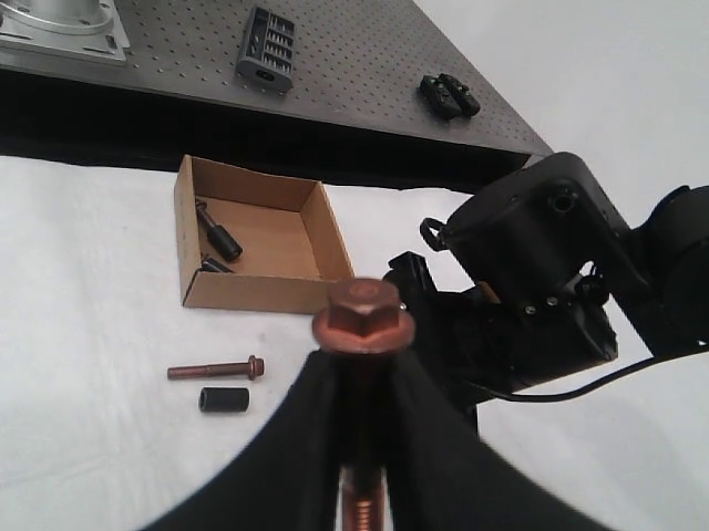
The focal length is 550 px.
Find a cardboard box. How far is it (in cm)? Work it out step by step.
Position in the image: (256, 291)
Endpoints: (176, 231), (342, 240)
Span in pixels = sqrt((342 - 176)^2 + (240 - 231)^2) = 166 px
Actual span ≈ 15.6 cm
Distance from the camera = focal length * actual span / span in pixels = 550 * 15.6 / 166 = 51.7 cm
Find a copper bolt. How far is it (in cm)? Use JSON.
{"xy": [362, 319], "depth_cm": 10.0}
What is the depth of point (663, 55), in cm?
83.5
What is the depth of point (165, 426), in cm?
38.4
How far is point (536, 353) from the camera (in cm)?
28.4
